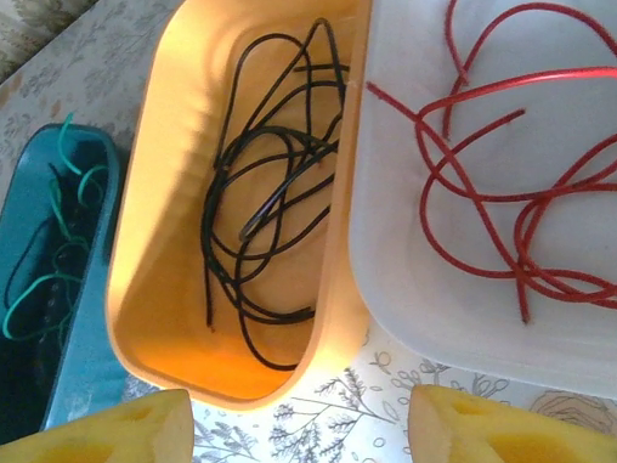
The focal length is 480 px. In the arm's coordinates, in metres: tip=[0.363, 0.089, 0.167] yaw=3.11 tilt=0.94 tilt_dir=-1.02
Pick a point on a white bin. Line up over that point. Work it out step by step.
White bin: pixel (437, 328)
Where the gripper would land: (504, 388)
Offset right in the picture ≈ -0.012 m
Offset up in the picture ≈ 0.025 m
Picture right, in the arm's axes = (cos(yaw), sin(yaw)) = (cos(3.11), sin(3.11)) = (-1.000, 0.032)
Picture up, in the arm's axes = (-sin(yaw), cos(yaw)) = (-0.032, -1.000)
Move = offset right × picture right + offset up × picture up = -0.012 × (-1.000, 0.032) + 0.025 × (-0.032, -1.000) = (0.011, -0.025) m
Target = tip + move = (0.363, 0.089) + (0.011, -0.025) = (0.374, 0.064) m
Length of the move = √(0.011² + (-0.025)²) = 0.027 m
Lined up before the move (within 0.02 m)? 0.027 ≥ 0.02, so no
